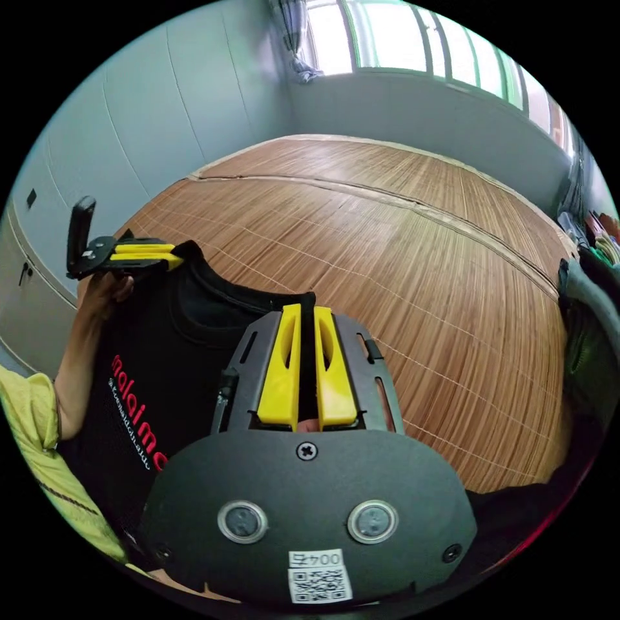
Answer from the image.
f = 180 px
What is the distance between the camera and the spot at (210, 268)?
266 millimeters
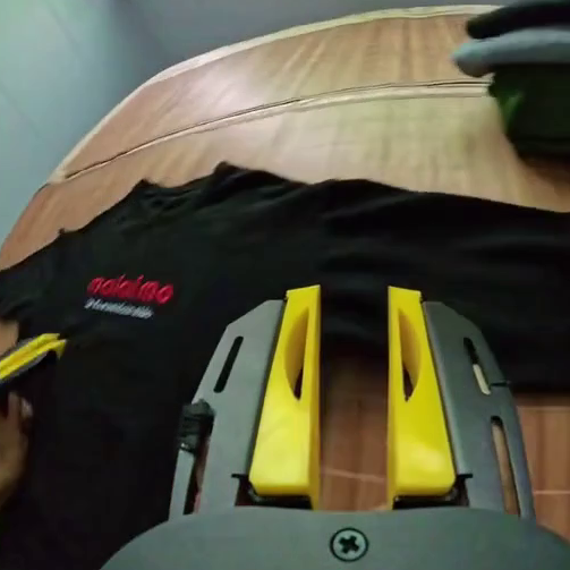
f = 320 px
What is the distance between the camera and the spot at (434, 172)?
365 millimeters
